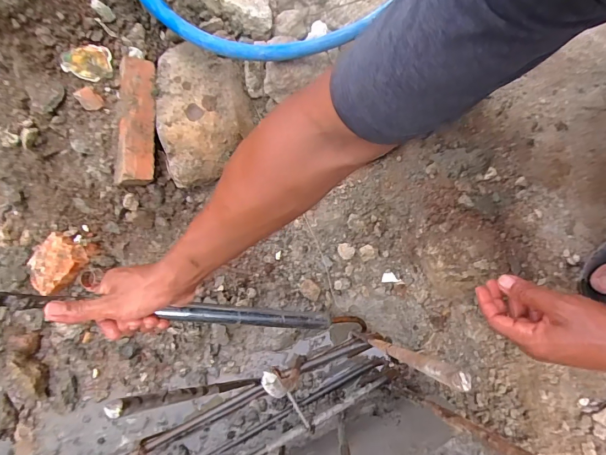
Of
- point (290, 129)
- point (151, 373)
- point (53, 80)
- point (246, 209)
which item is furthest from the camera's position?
point (151, 373)

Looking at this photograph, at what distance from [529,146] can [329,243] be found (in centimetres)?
33.8

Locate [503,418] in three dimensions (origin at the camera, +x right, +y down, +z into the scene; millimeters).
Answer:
(277, 264, 497)

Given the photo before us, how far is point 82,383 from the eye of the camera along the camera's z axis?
628mm

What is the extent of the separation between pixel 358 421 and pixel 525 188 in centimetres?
41.7

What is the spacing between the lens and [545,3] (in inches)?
6.57

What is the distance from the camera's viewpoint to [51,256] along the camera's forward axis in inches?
24.56

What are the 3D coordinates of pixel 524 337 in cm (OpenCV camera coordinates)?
(23.1, 11.5, 37.6)

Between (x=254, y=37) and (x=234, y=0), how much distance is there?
6.1 centimetres

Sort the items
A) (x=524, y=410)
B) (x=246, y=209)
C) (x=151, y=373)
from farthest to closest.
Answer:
(x=151, y=373)
(x=524, y=410)
(x=246, y=209)

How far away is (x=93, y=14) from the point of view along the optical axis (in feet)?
1.75

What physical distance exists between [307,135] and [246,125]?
323 mm

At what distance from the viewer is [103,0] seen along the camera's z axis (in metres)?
0.55

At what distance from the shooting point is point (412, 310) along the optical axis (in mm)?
606

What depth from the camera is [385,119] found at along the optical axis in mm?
250

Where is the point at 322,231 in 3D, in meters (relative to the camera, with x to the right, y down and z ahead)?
(0.032, 0.006, 0.598)

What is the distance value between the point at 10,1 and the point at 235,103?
0.34 metres

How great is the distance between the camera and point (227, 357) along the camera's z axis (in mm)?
632

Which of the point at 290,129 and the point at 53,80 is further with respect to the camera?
the point at 53,80

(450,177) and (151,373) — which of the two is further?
(151,373)

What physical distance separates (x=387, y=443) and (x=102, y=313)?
343 millimetres

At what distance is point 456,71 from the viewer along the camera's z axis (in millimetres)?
207
